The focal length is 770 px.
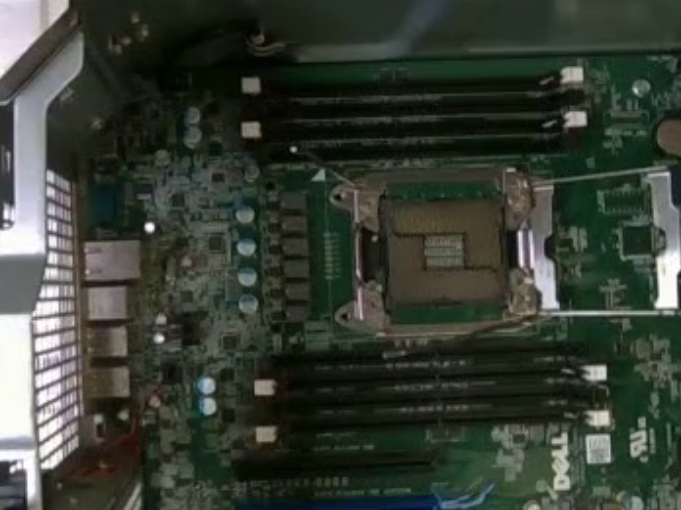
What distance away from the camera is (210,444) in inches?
13.78

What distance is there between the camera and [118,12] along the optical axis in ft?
0.855

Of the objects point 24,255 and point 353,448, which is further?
point 353,448

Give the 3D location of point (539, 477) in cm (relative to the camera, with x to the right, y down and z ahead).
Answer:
(9.0, 10.3, 36.5)

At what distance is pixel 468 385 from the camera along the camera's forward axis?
36.2 cm

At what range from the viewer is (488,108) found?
1.211 ft

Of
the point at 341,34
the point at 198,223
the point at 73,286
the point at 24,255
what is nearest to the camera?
the point at 24,255

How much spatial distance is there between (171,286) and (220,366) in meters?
0.043

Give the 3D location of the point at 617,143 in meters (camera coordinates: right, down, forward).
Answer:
(0.129, -0.052, 0.377)

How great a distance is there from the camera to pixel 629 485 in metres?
0.370

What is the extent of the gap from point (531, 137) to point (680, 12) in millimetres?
79

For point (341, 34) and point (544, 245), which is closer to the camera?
point (341, 34)

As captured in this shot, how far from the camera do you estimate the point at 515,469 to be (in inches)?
14.34

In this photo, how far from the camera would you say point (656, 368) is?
0.373m

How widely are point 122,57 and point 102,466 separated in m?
0.163

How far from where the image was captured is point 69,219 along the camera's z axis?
30.3cm

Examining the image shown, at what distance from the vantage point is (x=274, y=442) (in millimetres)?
349

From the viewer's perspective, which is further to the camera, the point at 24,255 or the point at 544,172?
the point at 544,172

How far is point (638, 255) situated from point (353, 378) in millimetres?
145

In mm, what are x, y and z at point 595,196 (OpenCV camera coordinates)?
(118, -27, 374)

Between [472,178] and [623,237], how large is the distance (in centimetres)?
7.6

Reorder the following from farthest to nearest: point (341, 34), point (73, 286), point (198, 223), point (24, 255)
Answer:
point (198, 223), point (341, 34), point (73, 286), point (24, 255)

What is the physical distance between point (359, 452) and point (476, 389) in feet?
0.200
